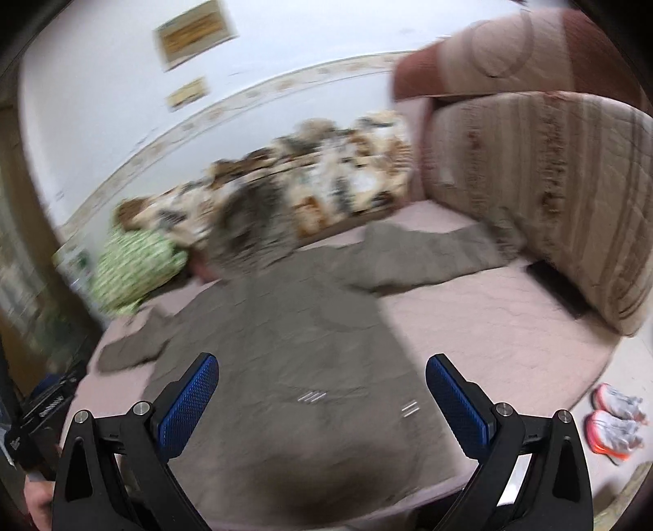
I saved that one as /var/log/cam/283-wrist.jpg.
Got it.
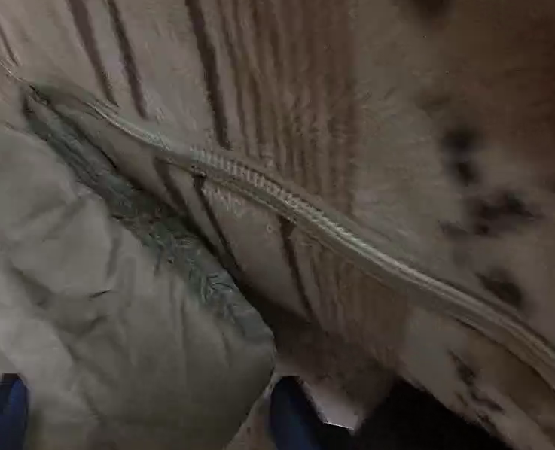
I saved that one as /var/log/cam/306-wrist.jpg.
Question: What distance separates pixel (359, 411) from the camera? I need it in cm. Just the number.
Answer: 14.9

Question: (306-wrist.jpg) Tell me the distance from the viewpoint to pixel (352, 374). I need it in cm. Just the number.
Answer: 15.8

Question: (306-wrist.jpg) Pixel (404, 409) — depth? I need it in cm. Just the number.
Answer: 14.3

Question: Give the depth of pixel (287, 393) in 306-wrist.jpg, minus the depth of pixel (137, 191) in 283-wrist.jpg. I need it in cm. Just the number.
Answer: -75.7

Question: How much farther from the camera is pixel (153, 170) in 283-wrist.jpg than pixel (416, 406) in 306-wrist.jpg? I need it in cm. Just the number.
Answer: 69.9

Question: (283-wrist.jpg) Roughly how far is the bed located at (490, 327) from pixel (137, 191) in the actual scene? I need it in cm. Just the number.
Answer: 133.7

